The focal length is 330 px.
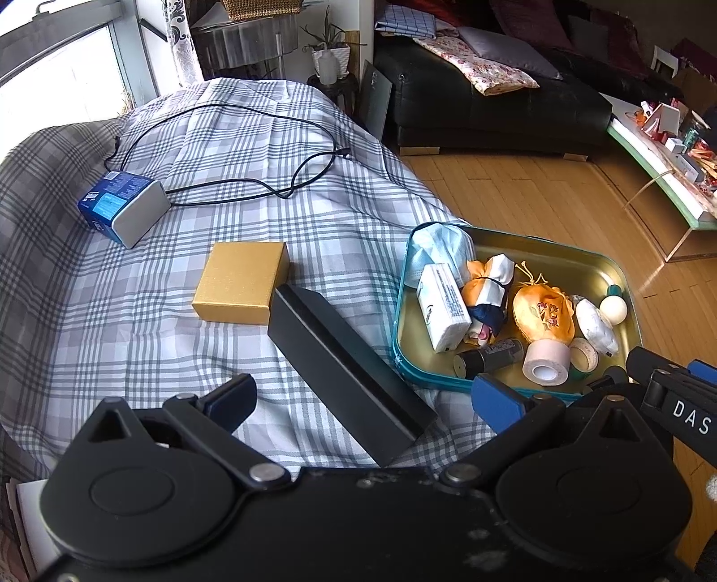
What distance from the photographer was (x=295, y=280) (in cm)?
36.2

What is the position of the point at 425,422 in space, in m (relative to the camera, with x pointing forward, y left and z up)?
(0.231, -0.042, -0.093)

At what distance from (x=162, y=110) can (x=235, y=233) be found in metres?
0.501

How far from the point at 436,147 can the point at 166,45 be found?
3.931 ft

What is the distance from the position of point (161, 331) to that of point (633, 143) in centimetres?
163.0

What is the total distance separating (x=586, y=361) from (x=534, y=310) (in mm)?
93

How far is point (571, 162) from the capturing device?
4.076 ft

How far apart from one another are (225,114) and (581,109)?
1285 mm

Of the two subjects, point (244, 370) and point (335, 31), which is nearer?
point (244, 370)

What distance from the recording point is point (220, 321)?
1.071 feet

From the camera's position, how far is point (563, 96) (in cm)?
95.6

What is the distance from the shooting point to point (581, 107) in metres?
0.984

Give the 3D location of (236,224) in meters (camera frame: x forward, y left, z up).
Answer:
(0.414, 0.173, 0.094)

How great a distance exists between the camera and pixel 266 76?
0.868m

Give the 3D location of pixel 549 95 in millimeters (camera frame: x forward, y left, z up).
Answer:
(949, -678, 746)

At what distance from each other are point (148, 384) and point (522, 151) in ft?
4.917

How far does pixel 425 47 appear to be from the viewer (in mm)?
994

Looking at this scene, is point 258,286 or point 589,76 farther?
point 589,76

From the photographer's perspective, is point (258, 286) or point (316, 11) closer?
point (258, 286)

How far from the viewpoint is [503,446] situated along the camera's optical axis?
0.069 m

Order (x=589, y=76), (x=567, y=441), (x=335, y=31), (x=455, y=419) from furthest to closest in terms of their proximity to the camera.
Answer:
1. (x=589, y=76)
2. (x=335, y=31)
3. (x=455, y=419)
4. (x=567, y=441)

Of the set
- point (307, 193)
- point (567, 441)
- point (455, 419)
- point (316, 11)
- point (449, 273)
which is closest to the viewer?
point (567, 441)

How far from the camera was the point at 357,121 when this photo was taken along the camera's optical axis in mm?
1255
